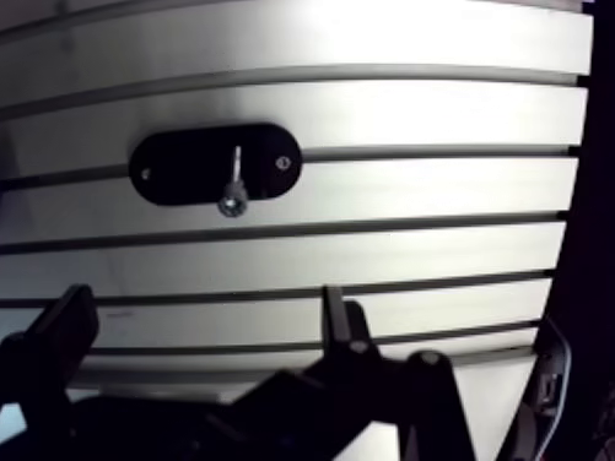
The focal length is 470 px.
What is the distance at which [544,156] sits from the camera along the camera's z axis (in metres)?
0.290

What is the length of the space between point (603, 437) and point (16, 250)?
237.6 cm

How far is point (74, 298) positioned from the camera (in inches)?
5.88

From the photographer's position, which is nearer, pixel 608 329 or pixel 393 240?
pixel 393 240

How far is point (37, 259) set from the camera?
30.4cm

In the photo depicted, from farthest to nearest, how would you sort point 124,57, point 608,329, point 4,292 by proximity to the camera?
point 608,329, point 4,292, point 124,57

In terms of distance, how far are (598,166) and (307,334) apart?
1.405m

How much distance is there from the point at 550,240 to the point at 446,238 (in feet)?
0.286

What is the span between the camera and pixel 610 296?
158.5cm

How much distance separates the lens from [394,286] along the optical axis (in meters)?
0.336

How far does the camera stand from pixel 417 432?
0.309ft

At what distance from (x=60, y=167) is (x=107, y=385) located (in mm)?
191

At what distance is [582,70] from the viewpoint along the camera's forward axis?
0.851ft

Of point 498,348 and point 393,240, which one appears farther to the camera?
point 498,348

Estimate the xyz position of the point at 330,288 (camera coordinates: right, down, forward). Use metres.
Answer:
(0.008, 0.020, 0.164)

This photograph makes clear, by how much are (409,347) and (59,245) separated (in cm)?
27.7

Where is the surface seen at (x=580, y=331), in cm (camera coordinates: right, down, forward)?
(111.4, 40.3, 165.3)

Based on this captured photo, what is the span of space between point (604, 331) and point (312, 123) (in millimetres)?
1945

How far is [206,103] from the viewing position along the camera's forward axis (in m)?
0.262

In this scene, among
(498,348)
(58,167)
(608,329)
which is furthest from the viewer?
(608,329)

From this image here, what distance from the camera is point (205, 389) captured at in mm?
359

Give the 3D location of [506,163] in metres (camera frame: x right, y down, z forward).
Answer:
(0.131, -0.044, 0.289)

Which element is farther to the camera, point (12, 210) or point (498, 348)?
point (498, 348)
